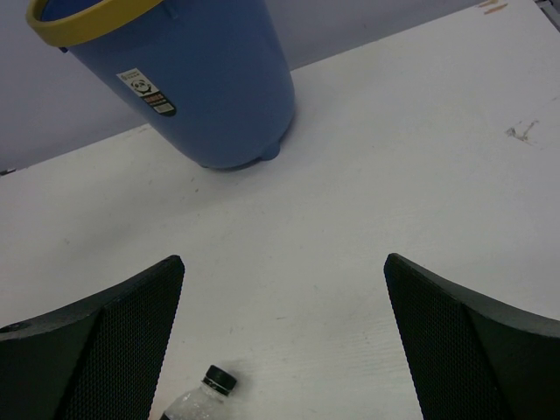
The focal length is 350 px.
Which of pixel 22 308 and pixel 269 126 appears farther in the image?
pixel 22 308

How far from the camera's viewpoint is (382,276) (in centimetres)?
36.7

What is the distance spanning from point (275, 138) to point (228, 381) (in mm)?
305

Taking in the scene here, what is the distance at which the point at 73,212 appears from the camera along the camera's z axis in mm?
628

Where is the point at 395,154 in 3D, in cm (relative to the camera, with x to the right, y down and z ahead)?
(13.7, -7.8, 43.7)

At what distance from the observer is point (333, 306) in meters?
0.370

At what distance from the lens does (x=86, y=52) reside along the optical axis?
328 millimetres

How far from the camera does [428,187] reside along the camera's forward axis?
39.8cm

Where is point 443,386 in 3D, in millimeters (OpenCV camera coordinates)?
(44, 48, 97)

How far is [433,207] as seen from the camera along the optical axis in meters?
0.384

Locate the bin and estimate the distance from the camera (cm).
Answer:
[192,79], 35.5 cm

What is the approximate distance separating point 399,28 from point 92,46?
480mm

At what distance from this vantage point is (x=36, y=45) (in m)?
0.575

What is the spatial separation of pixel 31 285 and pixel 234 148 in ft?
1.414

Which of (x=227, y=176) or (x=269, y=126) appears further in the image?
(x=227, y=176)

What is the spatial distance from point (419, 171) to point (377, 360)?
22.2cm

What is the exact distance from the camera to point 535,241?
329mm

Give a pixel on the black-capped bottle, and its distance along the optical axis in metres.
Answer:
(206,398), 0.351 metres

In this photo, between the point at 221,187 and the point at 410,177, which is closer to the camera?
the point at 410,177
